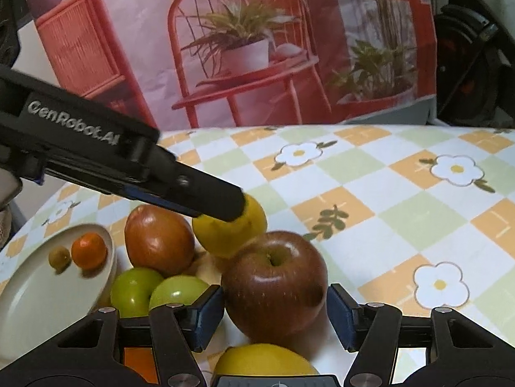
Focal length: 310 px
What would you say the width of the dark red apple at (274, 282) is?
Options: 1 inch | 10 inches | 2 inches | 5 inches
2 inches

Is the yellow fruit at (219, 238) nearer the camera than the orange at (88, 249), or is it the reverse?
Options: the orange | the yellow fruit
the yellow fruit

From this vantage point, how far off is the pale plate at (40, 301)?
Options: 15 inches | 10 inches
10 inches

